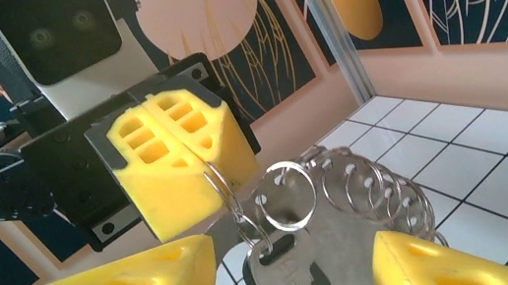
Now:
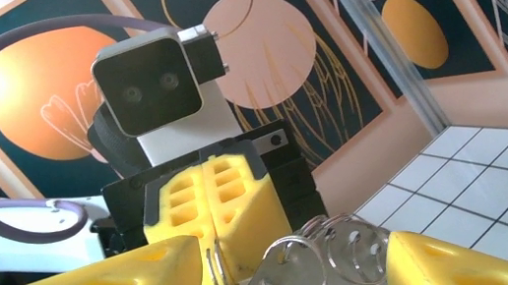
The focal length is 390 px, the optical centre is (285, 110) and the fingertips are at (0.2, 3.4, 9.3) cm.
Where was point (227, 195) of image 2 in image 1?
[191, 126]
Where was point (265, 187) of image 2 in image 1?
[226, 113]
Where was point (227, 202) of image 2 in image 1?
[196, 132]
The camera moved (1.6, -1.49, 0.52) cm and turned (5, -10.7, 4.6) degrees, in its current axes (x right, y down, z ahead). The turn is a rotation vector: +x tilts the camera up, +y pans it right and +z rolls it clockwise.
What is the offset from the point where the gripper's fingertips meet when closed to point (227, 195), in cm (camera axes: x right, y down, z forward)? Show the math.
Match in image 1: (191, 126)
Lens distortion: small
Without the rotation = (191, 126) rotated by (-5, 10.7, -4.6) degrees = (268, 164)
Disparity in x = 268 - 227 = 41 px
Pixels from centre = 268 - 285 = -17 px
Depth = (focal length × move right - pixels from centre × move ahead) / disparity = (390 × 1.6 - (-17) × 0.52) / 41 = (624 - (-8.84)) / 41 = 632.84 / 41 = 15.4 cm
Right of the camera = (x - centre x) × depth / focal length = (227 - 285) × 15.4 / 390 = -2.3 cm
Down from the camera = (y - centre y) × depth / focal length = (195 - 110) × 15.4 / 390 = 3.4 cm
Offset = (right, down, depth) - fingertips = (-2.3, 3.4, 15.4) - (0.2, 3.4, 9.3) = (-2.5, 0.0, 6.1) cm
Is that point where the fingertips would close? no
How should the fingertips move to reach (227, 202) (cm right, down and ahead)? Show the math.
Match in image 1: (196, 132)
Lens distortion: small
Without the rotation = (196, 132) rotated by (-5, 10.7, -4.6) degrees = (273, 170)
Disparity in x = 273 - 227 = 46 px
Pixels from centre = 273 - 285 = -12 px
Depth = (focal length × move right - pixels from centre × move ahead) / disparity = (390 × 1.6 - (-12) × 0.52) / 46 = (624 - (-6.24)) / 46 = 630.24 / 46 = 13.7 cm
Right of the camera = (x - centre x) × depth / focal length = (227 - 285) × 13.7 / 390 = -2.0 cm
Down from the camera = (y - centre y) × depth / focal length = (202 - 110) × 13.7 / 390 = 3.2 cm
Offset = (right, down, depth) - fingertips = (-2.0, 3.2, 13.7) - (0.2, 3.4, 9.3) = (-2.2, -0.2, 4.4) cm
Is that point where the fingertips would close? no
